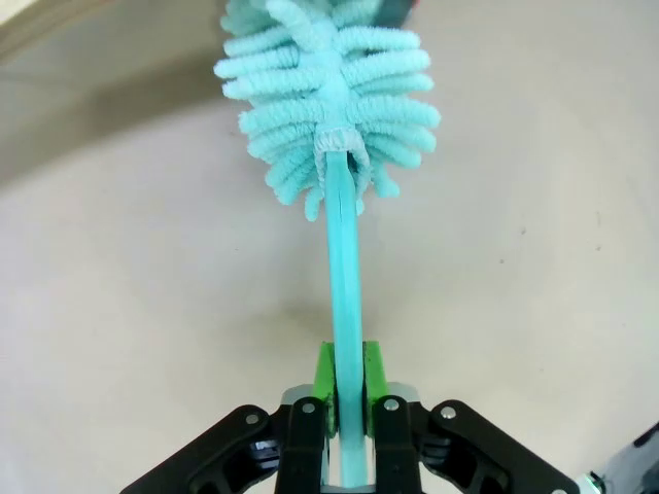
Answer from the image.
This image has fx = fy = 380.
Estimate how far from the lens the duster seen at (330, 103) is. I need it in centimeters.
12.1cm.
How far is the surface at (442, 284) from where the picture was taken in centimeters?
The depth is 21.1cm.
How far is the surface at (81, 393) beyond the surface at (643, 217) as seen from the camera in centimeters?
The surface at (81, 393) sits 4.2cm further back.
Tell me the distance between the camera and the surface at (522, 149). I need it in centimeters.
19.4cm.
